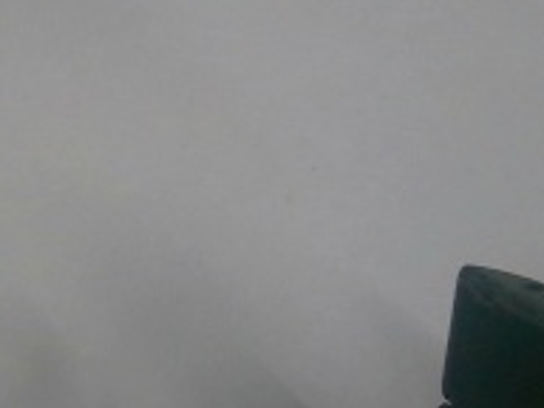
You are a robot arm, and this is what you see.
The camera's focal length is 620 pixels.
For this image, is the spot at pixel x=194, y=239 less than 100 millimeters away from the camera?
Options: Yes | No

No

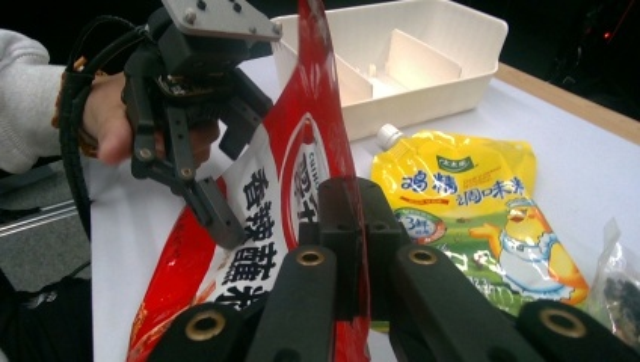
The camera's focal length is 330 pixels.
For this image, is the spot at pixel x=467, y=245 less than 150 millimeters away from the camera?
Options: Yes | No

No

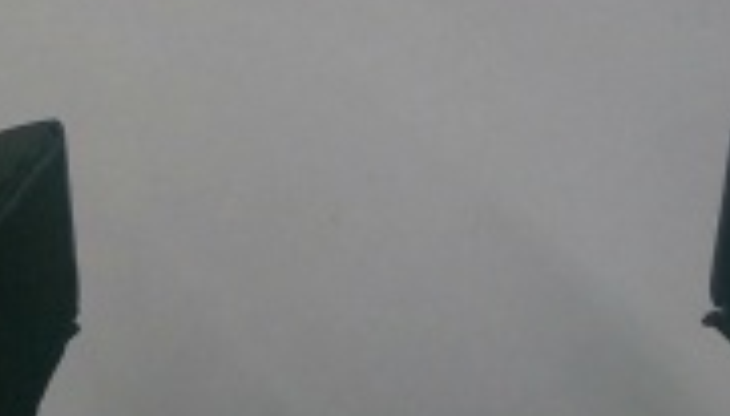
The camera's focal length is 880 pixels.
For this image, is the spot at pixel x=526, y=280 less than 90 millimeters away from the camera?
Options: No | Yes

No

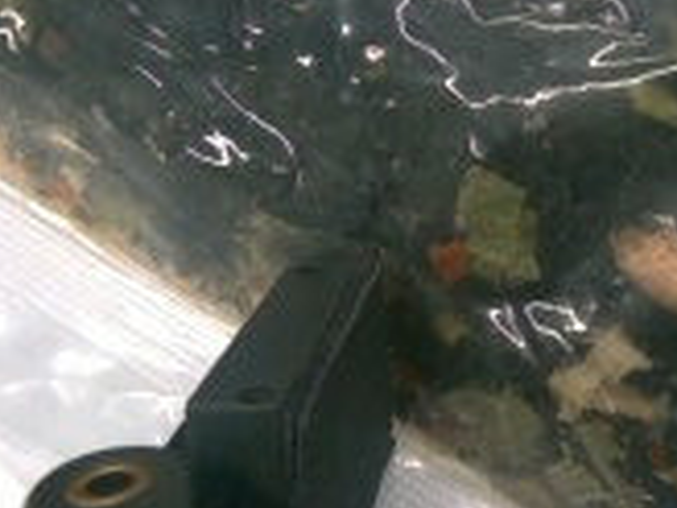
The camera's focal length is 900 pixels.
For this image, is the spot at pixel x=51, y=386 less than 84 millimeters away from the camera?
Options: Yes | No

No

